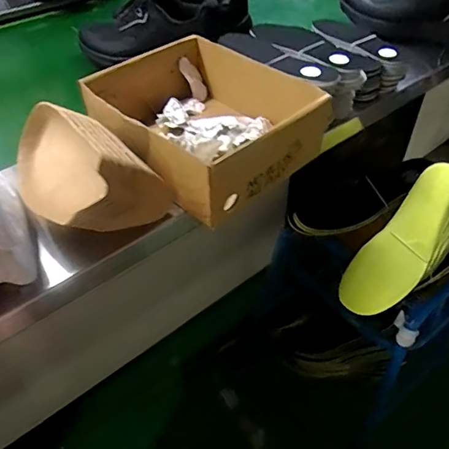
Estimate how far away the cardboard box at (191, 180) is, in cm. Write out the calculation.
Opposite edges: (79, 81), (332, 110)
Actual size ≈ 35.3 cm
Size in pixels = √((332 − 79)² + (110 − 81)²) = 255 px
Focal length ≈ 450 px
Depth = focal length × actual size ÷ size in pixels = 450 × 35.3 ÷ 255 = 62.3 cm
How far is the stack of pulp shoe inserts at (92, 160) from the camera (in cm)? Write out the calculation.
Opposite edges: (18, 143), (172, 205)
Actual size ≈ 19.6 cm
Size in pixels = √((172 − 18)² + (205 − 143)²) = 166 px
Depth = focal length × actual size ÷ size in pixels = 450 × 19.6 ÷ 166 = 53.1 cm
